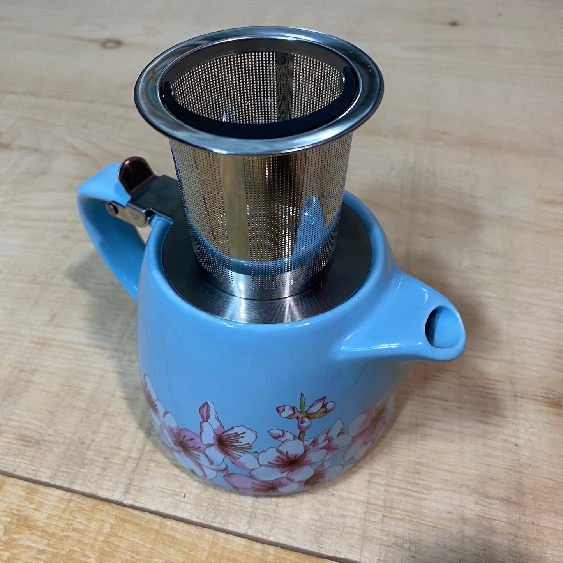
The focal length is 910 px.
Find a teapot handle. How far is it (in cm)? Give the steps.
Location: (111, 227)
Edge pixels: (94, 175), (135, 299)
Size in the image = sqrt((135 - 94)**2 + (299 - 175)**2) = 131 px
Actual size ~ 5.7 cm
Depth = focal length * actual size / size in the image = 910 * 5.7 / 131 = 39.6 cm
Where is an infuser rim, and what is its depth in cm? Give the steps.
Location: (271, 145)
Edge pixels: (135, 99), (383, 89)
Size in the image = sqrt((383 - 135)**2 + (99 - 89)**2) = 248 px
Actual size ~ 7.6 cm
Depth = focal length * actual size / size in the image = 910 * 7.6 / 248 = 27.9 cm
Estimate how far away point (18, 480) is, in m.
0.361
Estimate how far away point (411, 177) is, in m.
0.492
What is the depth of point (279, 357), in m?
0.306
